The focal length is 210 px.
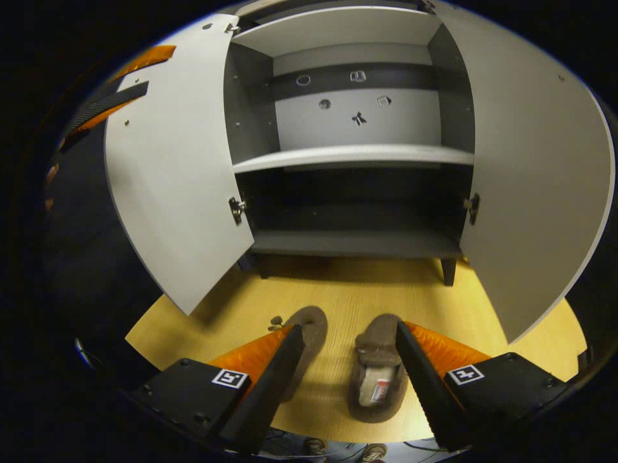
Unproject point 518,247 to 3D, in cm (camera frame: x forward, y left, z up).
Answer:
(15.1, -25.4, -2.1)

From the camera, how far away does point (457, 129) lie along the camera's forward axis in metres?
0.32

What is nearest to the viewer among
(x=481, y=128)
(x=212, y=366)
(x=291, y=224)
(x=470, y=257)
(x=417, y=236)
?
(x=212, y=366)

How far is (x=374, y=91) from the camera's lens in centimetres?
43.9

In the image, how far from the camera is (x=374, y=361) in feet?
0.68

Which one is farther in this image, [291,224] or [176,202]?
[291,224]

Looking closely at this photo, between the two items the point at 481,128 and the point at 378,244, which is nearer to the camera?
the point at 481,128

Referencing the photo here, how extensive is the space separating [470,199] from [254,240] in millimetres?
450

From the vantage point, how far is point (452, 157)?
0.25m

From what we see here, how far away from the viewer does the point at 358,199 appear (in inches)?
23.51

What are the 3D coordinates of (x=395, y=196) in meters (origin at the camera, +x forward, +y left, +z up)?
(0.559, -0.253, 0.120)

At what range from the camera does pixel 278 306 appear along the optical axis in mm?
401

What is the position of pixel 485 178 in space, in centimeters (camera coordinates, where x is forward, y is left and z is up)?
(22.2, -26.9, 10.0)

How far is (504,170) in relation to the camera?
170 millimetres

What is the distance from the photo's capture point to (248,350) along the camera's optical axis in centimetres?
10.6

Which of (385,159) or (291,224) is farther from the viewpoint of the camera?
(291,224)

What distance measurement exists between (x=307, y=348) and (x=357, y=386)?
10.2 cm

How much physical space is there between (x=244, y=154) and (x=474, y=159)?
1.582ft

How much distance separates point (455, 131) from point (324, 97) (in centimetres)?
38.9

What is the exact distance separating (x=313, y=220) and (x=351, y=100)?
0.42 m

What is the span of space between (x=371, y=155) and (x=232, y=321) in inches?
17.54

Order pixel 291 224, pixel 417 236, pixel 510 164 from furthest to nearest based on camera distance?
pixel 291 224
pixel 417 236
pixel 510 164

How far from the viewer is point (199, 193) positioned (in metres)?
0.32
